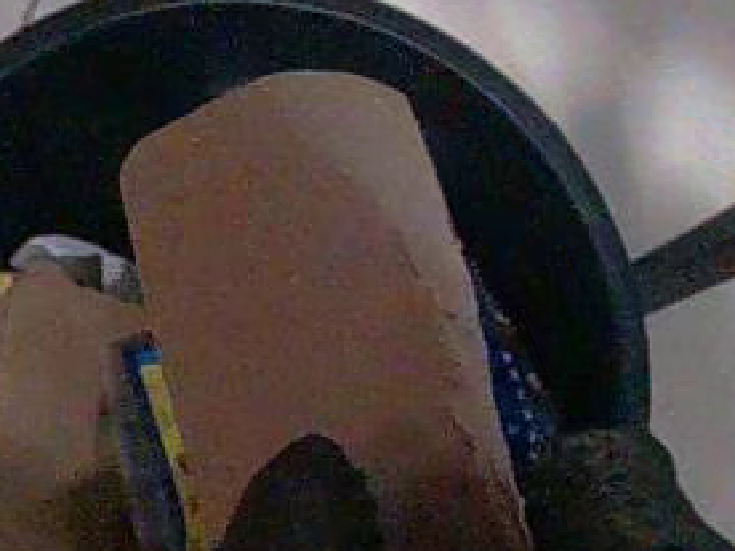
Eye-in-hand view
Which sits closer to the camera, the point at (222,208) or the point at (651,78), in this frame?
point at (222,208)
Determine whether the point at (259,416) or the point at (312,491) is closer to the camera.
point at (312,491)
If you measured straight from the point at (312,491) to the point at (222,208) with a ruler, what would you get? (in inches) A rough figure will do. Leave out the unit.
2
Which lies at the greater depth: the point at (565,405) or the point at (600,453)?
point at (565,405)
